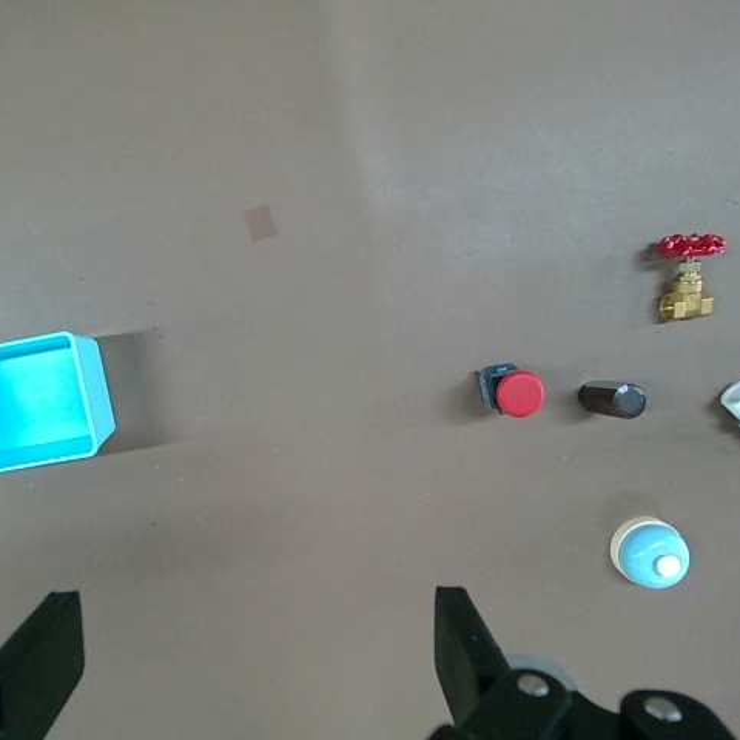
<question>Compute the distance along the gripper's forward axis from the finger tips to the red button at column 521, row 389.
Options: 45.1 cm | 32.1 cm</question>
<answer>32.1 cm</answer>
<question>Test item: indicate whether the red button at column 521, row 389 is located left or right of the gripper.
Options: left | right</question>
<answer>right</answer>
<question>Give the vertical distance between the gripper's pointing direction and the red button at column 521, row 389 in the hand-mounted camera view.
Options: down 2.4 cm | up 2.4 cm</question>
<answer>up 2.4 cm</answer>
